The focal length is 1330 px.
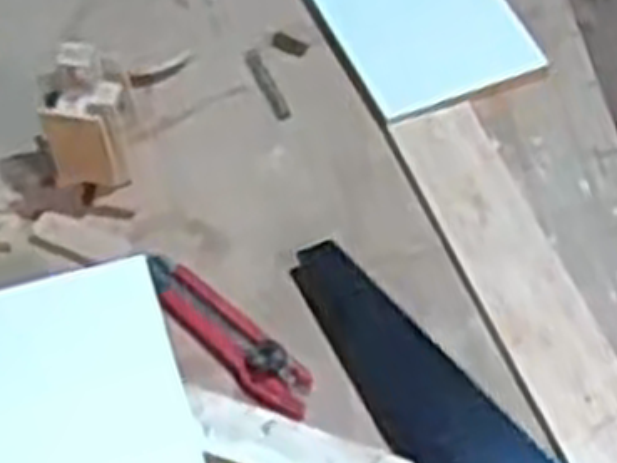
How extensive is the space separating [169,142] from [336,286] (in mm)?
177

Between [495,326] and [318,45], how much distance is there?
285mm

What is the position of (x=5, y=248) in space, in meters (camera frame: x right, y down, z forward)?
(-0.198, 0.012, 0.895)

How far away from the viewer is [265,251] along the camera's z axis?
884mm

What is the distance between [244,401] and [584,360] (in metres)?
0.212

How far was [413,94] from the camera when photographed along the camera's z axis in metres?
0.963

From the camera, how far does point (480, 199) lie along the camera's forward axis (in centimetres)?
90.2

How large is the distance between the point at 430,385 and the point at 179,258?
19.1cm

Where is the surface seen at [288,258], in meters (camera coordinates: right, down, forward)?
(-0.013, 0.018, 0.881)

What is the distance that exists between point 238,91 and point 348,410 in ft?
0.932

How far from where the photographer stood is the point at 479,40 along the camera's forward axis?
39.02 inches

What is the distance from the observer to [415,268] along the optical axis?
2.843 ft

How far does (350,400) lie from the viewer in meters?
0.813

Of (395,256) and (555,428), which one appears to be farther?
(395,256)

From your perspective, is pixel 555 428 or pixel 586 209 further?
pixel 586 209

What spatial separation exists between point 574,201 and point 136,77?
33.1cm

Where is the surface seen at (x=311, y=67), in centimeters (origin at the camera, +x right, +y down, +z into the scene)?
(0.3, -12.0, 99.4)

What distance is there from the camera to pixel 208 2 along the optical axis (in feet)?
3.434

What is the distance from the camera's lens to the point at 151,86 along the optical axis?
98.9cm

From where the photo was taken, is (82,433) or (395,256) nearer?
(82,433)

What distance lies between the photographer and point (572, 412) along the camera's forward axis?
0.795 meters
